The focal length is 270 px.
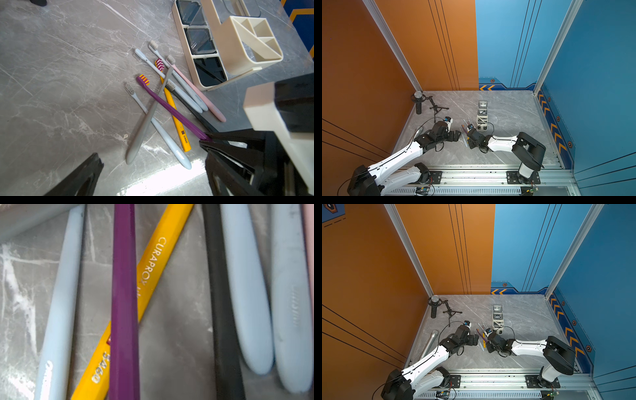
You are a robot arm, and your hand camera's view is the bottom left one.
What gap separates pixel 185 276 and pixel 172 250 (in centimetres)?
1.3

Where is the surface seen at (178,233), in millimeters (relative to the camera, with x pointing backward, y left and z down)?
(-131, -10, -32)

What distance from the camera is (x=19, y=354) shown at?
0.447ft

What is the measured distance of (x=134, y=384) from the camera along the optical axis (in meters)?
0.09

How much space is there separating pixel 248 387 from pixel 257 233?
65 mm

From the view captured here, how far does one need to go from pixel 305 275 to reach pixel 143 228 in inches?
2.94

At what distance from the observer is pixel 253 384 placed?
128mm

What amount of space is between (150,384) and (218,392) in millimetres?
29

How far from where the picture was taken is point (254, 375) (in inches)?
5.05

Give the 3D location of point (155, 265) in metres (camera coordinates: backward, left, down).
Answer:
(-0.128, 0.001, -0.016)

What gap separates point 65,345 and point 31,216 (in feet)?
0.22

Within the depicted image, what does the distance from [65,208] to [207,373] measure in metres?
0.10

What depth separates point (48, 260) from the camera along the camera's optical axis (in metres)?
0.14

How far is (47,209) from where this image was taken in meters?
0.13

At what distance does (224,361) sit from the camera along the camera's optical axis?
0.400ft

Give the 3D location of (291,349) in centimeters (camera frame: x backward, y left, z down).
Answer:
(-12.0, -5.3, 1.7)

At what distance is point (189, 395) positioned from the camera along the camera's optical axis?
5.09 inches

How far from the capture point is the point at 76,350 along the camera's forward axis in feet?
0.44
